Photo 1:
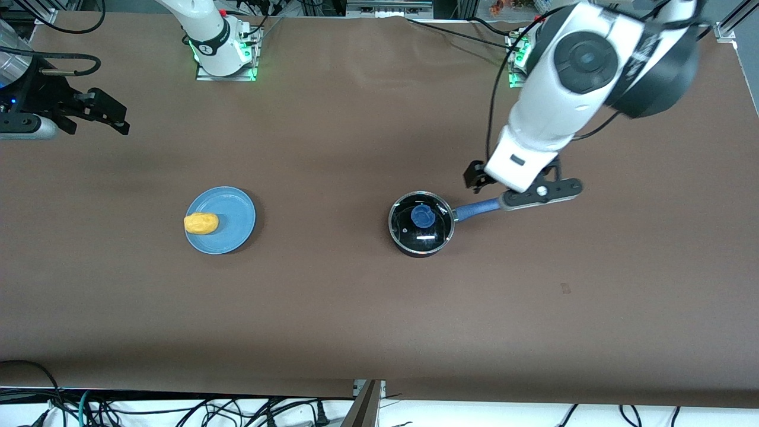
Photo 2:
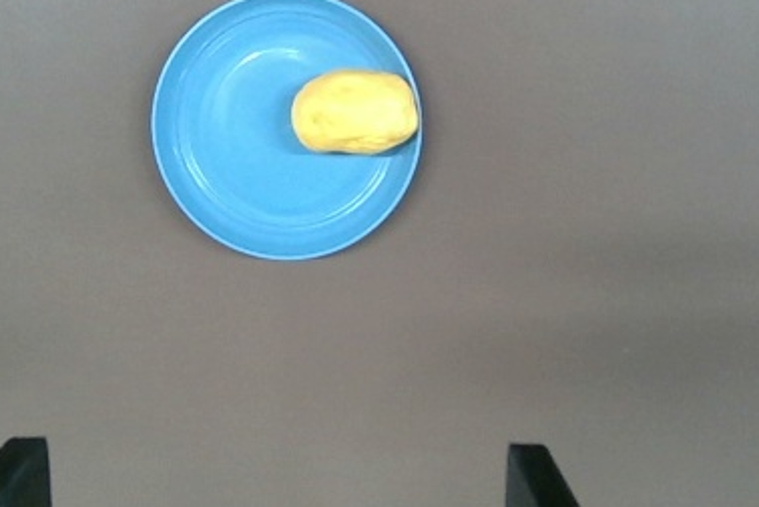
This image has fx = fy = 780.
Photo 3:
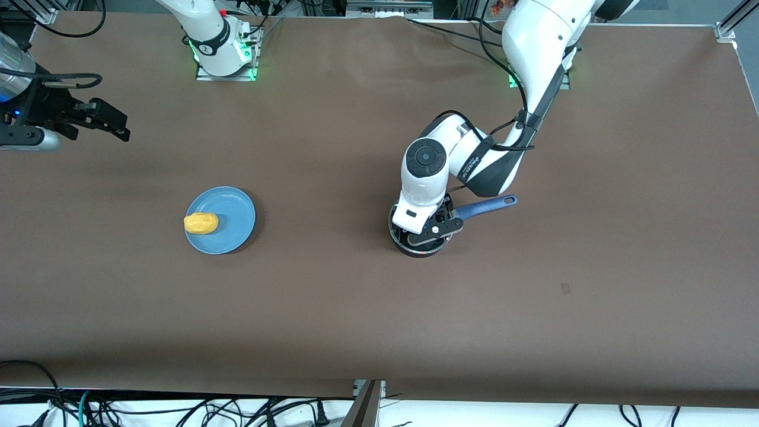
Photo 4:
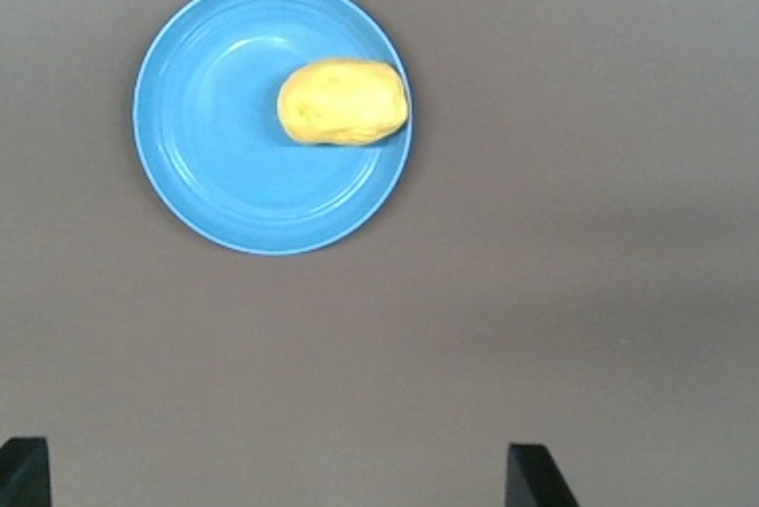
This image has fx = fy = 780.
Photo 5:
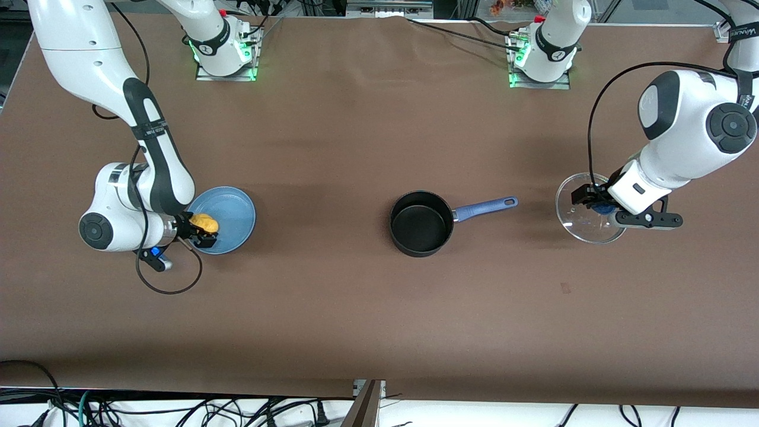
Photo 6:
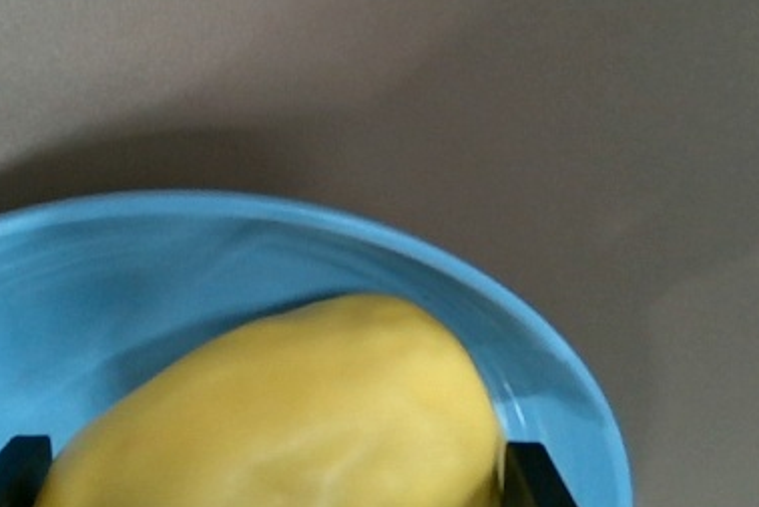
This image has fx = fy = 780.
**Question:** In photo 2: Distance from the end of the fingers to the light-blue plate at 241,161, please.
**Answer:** 17.3 inches.

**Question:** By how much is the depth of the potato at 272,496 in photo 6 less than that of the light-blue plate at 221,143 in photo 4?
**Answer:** 17.7 inches.

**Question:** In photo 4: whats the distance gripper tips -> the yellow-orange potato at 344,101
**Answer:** 15.1 inches.

